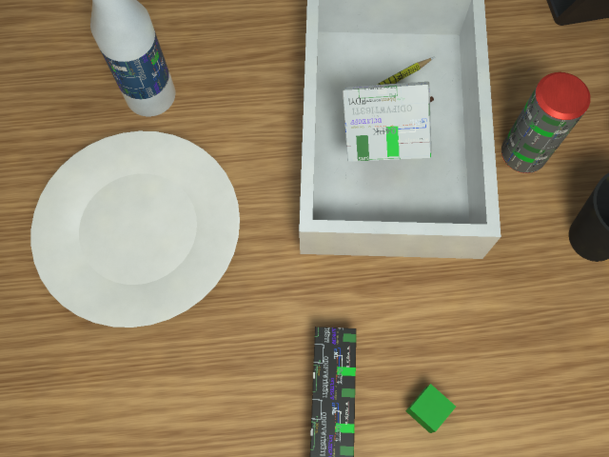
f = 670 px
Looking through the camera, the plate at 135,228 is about 74.9cm away.
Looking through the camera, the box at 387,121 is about 67.9cm away.
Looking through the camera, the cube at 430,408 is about 65.6cm away.
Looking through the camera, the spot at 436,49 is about 82.6cm away.
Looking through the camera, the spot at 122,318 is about 70.6cm away.
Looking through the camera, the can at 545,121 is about 66.4cm away.
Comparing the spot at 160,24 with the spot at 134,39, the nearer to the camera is the spot at 134,39.
